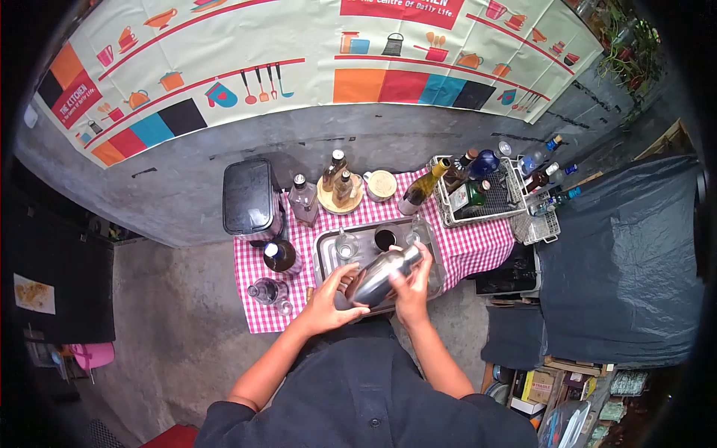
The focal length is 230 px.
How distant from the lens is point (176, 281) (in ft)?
4.173

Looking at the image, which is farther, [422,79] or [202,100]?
[422,79]

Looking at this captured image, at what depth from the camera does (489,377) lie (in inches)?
50.81

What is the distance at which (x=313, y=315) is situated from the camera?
1.199 feet

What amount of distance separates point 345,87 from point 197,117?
353mm

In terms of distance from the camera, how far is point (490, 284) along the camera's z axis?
1224mm

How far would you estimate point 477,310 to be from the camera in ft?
4.816

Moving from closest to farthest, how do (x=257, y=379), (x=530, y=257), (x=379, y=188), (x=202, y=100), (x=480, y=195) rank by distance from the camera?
(x=257, y=379) → (x=202, y=100) → (x=480, y=195) → (x=379, y=188) → (x=530, y=257)

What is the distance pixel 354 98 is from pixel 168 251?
1.717 metres

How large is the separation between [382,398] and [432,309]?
1327 millimetres

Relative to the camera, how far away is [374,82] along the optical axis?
0.433 meters

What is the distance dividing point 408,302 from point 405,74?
1.527ft

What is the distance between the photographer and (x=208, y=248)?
1343mm

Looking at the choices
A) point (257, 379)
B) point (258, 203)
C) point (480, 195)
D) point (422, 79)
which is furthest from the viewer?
point (480, 195)

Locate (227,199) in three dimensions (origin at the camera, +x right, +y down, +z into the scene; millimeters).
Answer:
(-331, -63, 509)

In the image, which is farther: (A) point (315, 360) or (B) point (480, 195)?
(B) point (480, 195)

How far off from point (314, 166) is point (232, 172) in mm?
288

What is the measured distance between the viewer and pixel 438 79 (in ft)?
1.434

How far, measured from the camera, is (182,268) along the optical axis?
1.286 metres

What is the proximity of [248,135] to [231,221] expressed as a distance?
0.743 feet

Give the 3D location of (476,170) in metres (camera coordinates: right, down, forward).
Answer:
(0.422, -0.199, 0.743)

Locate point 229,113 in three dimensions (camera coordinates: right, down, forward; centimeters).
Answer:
(-29.6, -25.5, 41.6)

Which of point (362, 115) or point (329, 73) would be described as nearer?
point (329, 73)
